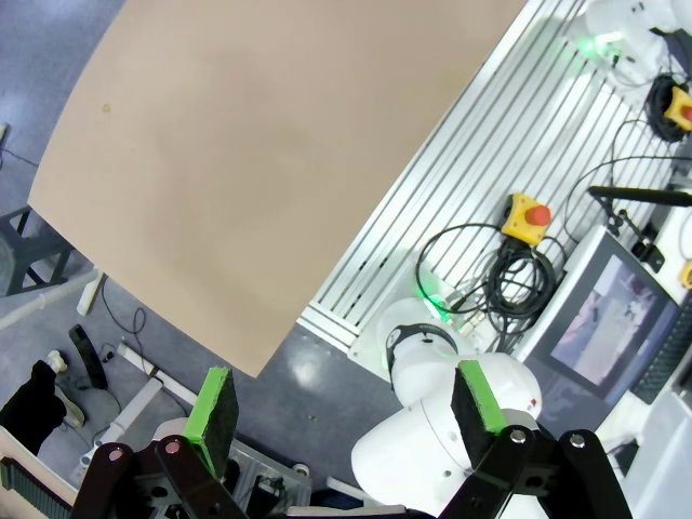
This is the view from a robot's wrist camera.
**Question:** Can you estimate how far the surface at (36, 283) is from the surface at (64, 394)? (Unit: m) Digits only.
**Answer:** 0.70

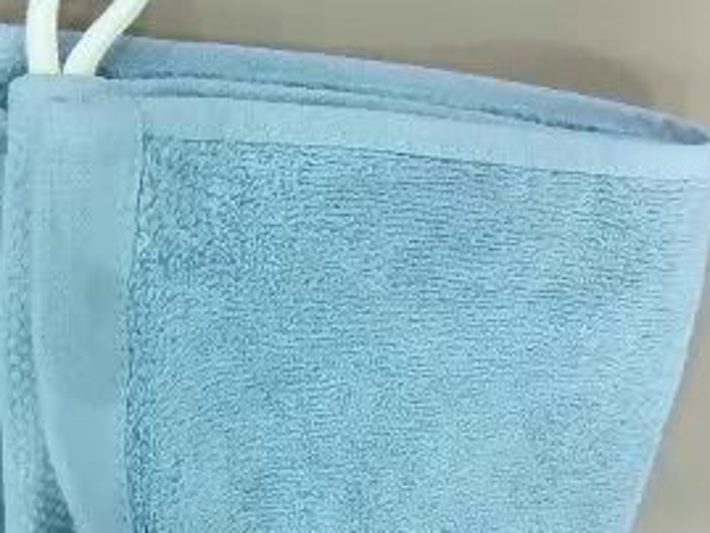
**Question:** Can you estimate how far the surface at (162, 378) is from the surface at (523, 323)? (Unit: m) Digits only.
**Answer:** 0.08

